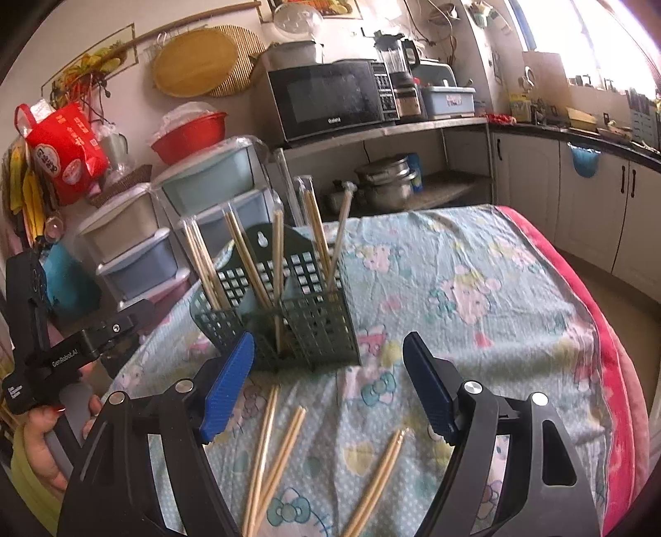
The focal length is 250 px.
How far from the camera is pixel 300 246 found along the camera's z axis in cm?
28.6

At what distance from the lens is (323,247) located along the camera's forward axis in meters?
0.275

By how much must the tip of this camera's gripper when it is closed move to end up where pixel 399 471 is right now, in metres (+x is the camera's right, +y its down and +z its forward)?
(0.059, 0.132, 0.029)

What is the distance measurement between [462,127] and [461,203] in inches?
18.95

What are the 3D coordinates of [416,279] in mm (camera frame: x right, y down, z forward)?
(136, 12, 378)

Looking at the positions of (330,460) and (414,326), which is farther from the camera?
(414,326)

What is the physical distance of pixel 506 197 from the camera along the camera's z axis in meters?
1.164

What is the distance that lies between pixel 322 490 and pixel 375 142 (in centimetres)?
139.8

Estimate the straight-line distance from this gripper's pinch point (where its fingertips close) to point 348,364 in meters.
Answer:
0.164

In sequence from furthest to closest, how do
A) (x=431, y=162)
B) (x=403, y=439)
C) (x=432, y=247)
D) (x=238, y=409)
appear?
(x=431, y=162) > (x=432, y=247) > (x=238, y=409) > (x=403, y=439)

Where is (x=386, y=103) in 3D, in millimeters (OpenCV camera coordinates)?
(222, -643, 794)

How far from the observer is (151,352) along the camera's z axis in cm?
37.7

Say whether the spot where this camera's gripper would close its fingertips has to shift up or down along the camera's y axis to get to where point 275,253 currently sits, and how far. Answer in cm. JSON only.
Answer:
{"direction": "up", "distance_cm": 5.3}

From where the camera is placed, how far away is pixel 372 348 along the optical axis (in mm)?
291

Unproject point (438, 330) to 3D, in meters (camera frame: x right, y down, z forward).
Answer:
(0.134, 0.071, 0.284)

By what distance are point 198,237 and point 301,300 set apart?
0.553 feet

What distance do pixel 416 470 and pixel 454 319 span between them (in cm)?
19.1

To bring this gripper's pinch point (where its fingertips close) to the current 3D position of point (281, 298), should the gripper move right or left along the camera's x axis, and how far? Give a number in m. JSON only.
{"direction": "left", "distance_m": 0.046}

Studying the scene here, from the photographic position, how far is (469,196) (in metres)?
1.313

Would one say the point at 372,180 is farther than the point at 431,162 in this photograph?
No

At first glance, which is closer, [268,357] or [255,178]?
[268,357]

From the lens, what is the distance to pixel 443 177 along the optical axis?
1321 mm

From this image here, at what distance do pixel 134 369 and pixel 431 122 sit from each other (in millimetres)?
1255

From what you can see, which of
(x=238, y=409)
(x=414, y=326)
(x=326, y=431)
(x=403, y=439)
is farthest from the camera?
(x=414, y=326)

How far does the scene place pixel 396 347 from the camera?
27.6 cm

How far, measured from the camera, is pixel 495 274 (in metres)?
0.331

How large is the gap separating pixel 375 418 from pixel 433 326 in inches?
5.33
